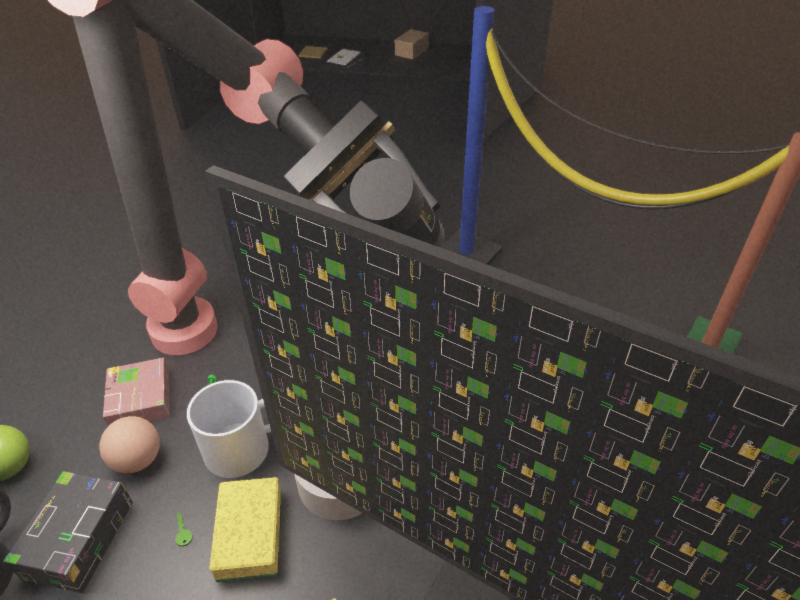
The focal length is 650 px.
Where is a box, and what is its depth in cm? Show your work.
Position in the image: (70, 532)
Edge pixels: (36, 511), (106, 550)
Size in the image = √((106 − 36)² + (550 − 511)²) = 80 px
Real size ≈ 8.5 cm
Distance = focal length × real size / size in the image = 650 × 8.5 / 80 = 69.1 cm
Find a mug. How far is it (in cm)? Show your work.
Position in the image: (224, 416)
Edge pixels: (214, 383), (249, 471)
Size in the image = √((249 − 214)² + (471 − 383)²) = 95 px
Real size ≈ 11.3 cm
Distance = focal length × real size / size in the image = 650 × 11.3 / 95 = 77.3 cm
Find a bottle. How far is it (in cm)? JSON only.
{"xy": [395, 201], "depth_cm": 58.0}
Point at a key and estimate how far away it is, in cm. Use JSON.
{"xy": [182, 533], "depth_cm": 72.8}
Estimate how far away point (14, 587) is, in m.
0.69
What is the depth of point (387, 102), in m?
1.49
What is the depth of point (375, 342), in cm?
43.5
